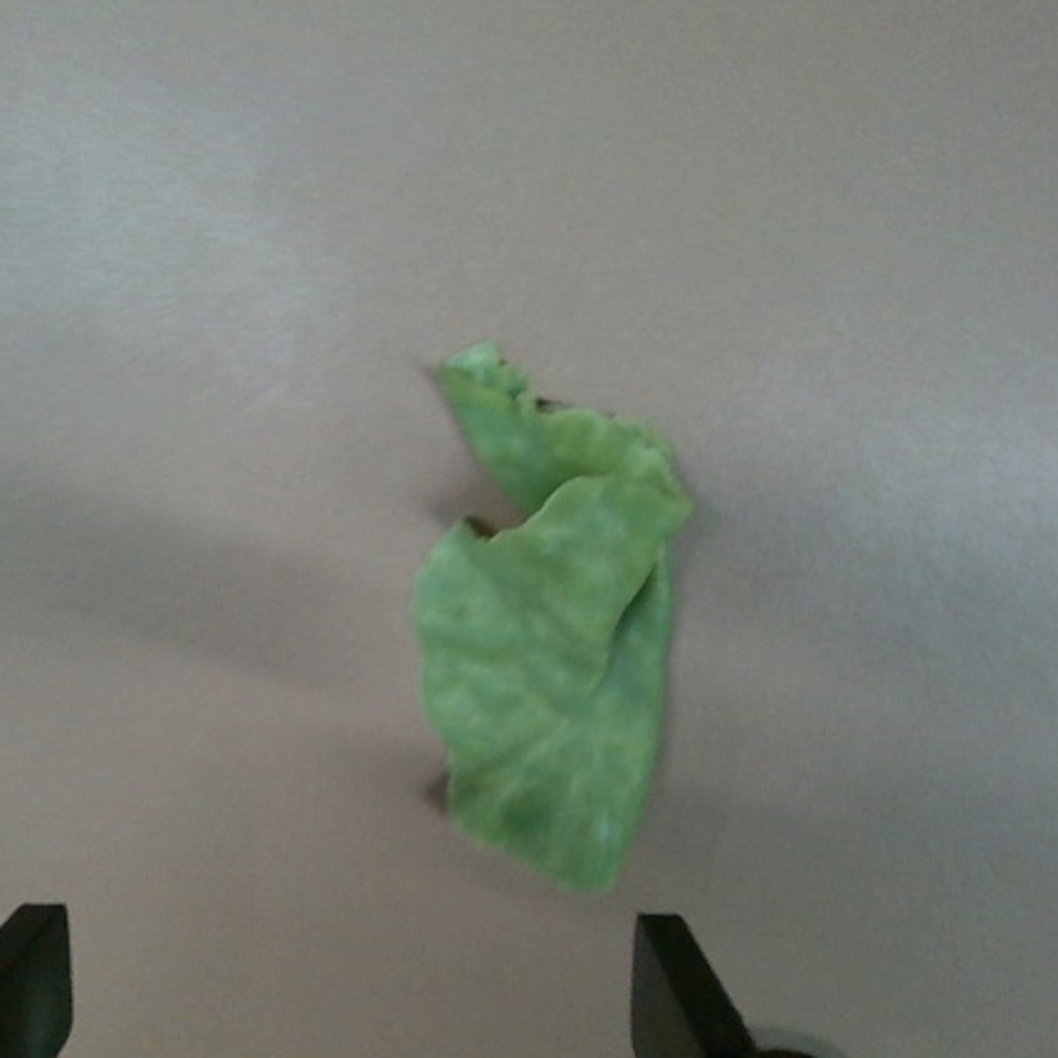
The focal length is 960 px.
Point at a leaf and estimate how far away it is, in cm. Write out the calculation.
Pixel: (545, 616)
Opposite edges: (515, 854), (568, 409)
Span in the image = sqrt((568 - 515)**2 + (854 - 409)**2) = 448 px
Actual span ~ 12.3 cm
Distance = focal length * actual span / span in the image = 960 * 12.3 / 448 = 26.4 cm
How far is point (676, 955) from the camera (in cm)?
13.2
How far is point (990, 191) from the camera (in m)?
0.23
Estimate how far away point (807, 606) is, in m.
0.26
